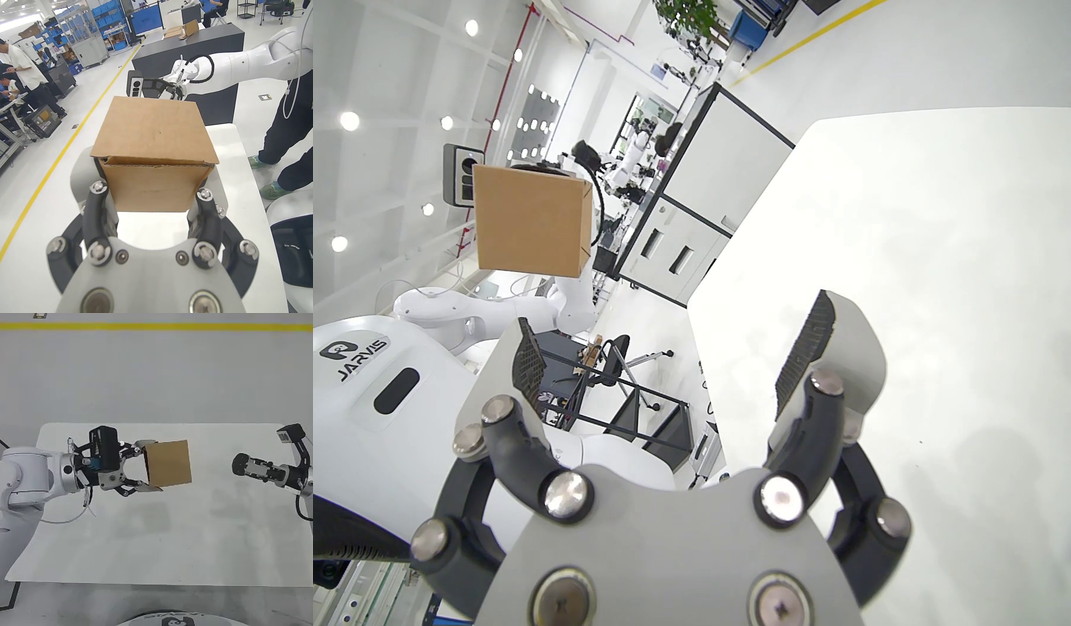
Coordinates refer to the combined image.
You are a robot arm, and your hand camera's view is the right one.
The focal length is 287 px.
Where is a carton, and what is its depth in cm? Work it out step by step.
Location: (533, 221)
Endpoints: (525, 272), (535, 171)
Span in pixels = √((535 - 525)² + (272 - 171)²) = 101 px
Real span ≈ 7.8 cm
Distance = focal length · real span / span in pixels = 287 · 7.8 / 101 = 22.2 cm
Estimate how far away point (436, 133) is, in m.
4.83
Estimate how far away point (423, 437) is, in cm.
31.7
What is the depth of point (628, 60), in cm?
570.7
